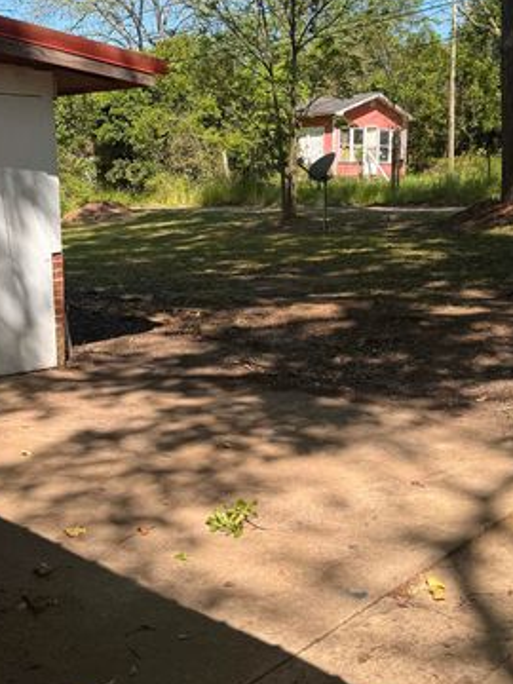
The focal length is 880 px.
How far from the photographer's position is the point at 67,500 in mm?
4150

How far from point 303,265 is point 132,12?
30815mm

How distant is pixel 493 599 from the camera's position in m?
3.08

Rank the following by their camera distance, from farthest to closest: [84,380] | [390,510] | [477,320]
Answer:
[477,320] > [84,380] > [390,510]

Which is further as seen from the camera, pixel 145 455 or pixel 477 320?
pixel 477 320

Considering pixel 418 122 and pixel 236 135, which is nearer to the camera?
pixel 236 135

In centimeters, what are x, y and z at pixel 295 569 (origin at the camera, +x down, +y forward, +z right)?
(86, 338, 15)

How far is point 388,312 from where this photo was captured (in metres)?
8.58

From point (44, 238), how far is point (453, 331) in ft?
11.5

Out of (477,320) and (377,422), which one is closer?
(377,422)

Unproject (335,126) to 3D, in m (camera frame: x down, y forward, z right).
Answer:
(-8.82, 35.69, 3.23)

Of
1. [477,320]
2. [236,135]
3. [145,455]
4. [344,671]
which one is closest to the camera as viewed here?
[344,671]

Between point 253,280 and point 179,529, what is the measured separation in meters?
7.76

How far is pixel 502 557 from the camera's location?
339 centimetres

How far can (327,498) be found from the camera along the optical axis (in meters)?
4.07

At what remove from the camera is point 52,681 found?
2.74 m

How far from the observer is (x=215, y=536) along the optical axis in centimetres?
370

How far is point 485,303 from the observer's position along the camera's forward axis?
8612 mm

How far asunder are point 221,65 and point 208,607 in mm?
19098

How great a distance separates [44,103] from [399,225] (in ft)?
35.7

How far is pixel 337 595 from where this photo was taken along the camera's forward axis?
316 cm

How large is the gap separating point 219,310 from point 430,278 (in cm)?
260

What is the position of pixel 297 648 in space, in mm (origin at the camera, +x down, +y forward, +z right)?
(973, 2838, 131)
